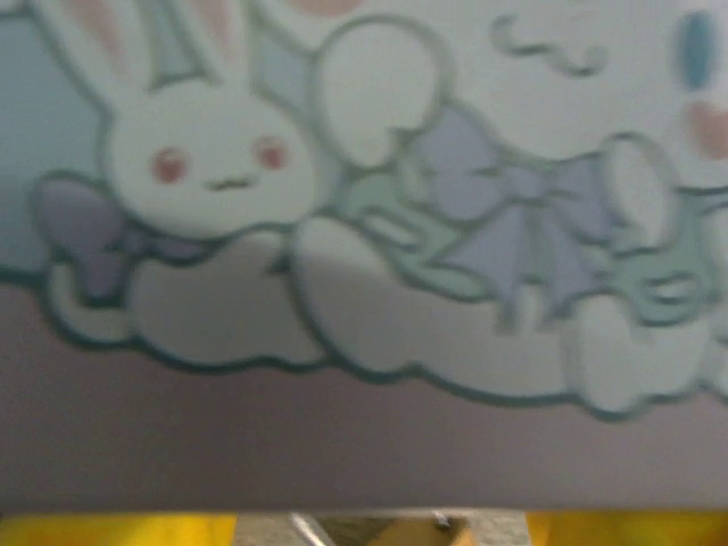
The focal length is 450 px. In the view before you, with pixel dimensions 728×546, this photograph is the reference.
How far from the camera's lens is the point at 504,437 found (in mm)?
43

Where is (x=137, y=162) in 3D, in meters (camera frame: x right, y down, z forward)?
(-0.019, -0.009, 0.037)

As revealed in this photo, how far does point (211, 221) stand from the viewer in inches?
1.51

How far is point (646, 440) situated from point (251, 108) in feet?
0.165

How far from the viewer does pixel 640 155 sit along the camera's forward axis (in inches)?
1.73

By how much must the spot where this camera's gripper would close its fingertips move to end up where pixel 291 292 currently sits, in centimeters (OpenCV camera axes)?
(-0.8, -3.3, -5.4)

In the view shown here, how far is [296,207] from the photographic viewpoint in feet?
0.130

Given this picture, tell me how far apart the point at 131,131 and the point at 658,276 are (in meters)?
0.051

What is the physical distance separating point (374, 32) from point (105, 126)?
0.024 metres

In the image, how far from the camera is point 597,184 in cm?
4.3

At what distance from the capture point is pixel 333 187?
0.040 m

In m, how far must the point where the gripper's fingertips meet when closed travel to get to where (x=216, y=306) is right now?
0.065

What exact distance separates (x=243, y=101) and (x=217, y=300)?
0.68 inches

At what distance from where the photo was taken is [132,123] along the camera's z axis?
1.44 inches

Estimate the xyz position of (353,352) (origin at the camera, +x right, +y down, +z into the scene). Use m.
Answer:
(-0.001, 0.007, 0.040)

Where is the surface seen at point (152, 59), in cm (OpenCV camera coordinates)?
(-1.8, -1.8, 3.7)

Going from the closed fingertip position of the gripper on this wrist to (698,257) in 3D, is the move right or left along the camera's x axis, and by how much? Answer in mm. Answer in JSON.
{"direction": "right", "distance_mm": 33}

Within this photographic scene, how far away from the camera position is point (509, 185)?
4.2 centimetres

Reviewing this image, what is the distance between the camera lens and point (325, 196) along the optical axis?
40 millimetres

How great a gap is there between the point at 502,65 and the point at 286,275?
2.7cm
